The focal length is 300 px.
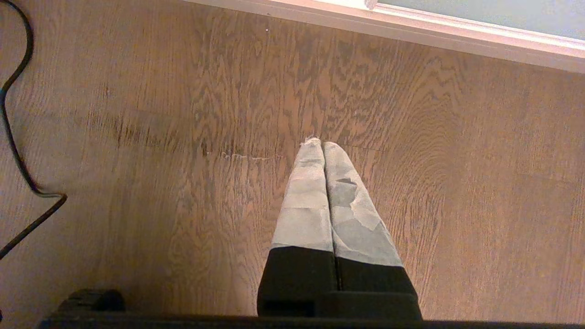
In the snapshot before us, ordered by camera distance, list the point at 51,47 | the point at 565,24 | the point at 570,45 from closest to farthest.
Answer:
1. the point at 565,24
2. the point at 570,45
3. the point at 51,47

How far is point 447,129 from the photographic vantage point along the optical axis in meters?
0.583

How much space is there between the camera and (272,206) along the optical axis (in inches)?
22.73

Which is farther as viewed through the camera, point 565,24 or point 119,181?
point 119,181

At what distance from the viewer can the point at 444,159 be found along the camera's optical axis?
58.5 cm

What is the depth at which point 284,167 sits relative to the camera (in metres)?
0.574

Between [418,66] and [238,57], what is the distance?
351 millimetres

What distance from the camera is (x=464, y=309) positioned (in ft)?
1.959

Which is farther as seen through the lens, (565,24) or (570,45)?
(570,45)

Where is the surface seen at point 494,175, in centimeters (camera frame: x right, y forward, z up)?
(40.4, 59.0, -2.0)

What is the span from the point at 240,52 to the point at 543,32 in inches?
20.55

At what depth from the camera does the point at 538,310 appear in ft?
1.979

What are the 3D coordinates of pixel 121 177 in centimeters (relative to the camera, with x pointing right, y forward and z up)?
(-33.5, 56.8, -2.3)

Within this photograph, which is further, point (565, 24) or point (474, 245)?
point (474, 245)

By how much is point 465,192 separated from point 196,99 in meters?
0.563

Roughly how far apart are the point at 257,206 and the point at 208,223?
0.101m

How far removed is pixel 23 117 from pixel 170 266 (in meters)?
0.400

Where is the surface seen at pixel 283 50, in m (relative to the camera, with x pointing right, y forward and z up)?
(-0.020, 0.568, 0.222)

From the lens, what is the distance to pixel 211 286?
58.0 centimetres

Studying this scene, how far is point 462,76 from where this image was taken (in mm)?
580

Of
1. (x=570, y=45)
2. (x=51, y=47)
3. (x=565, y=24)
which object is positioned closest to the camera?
(x=565, y=24)

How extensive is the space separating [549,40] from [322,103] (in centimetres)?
39.7

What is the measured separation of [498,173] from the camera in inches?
23.25
